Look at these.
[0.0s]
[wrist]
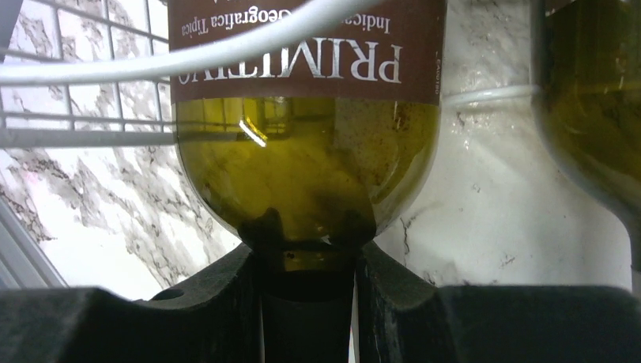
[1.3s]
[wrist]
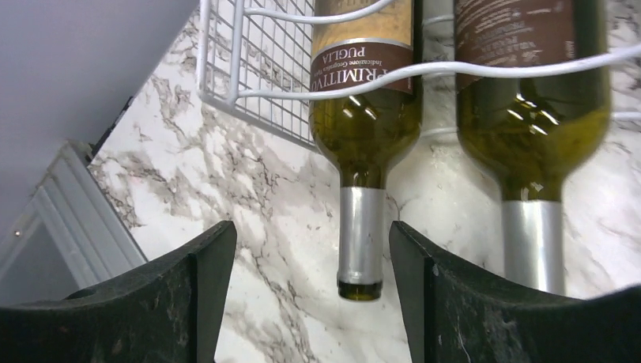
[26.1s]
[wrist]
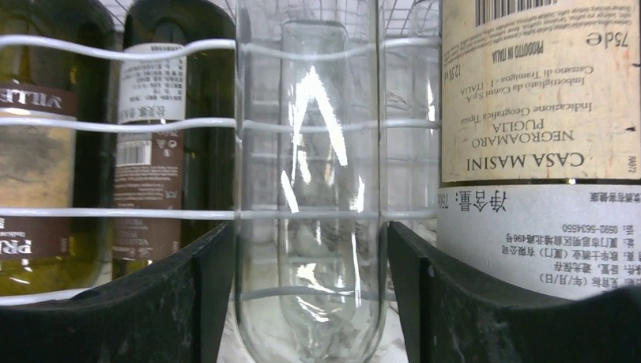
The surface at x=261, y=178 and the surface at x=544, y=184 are 12 cm apart.
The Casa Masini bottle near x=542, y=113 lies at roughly 10 cm from the camera.
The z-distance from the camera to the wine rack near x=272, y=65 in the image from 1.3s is 29 cm.
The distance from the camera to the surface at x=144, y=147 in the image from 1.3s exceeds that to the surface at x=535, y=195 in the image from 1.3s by 20 cm.
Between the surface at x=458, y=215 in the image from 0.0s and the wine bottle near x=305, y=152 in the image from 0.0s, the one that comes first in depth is the wine bottle near x=305, y=152 in the image from 0.0s.
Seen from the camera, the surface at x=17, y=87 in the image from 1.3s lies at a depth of 34 cm.
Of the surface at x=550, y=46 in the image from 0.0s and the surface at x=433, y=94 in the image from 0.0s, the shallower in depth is the surface at x=550, y=46 in the image from 0.0s.
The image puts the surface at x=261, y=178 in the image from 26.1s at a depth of 17 cm.
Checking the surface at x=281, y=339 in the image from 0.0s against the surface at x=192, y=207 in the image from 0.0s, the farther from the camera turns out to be the surface at x=192, y=207 in the image from 0.0s.
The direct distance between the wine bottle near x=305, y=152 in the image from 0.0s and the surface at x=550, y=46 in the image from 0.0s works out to 6 cm.
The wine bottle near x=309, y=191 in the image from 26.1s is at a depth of 16 cm.
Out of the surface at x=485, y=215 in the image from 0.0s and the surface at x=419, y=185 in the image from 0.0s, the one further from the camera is the surface at x=485, y=215 in the image from 0.0s.
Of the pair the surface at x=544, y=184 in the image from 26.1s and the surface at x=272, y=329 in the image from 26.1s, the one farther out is the surface at x=272, y=329 in the image from 26.1s.
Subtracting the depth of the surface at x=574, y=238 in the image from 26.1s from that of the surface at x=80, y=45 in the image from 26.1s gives 12 cm.
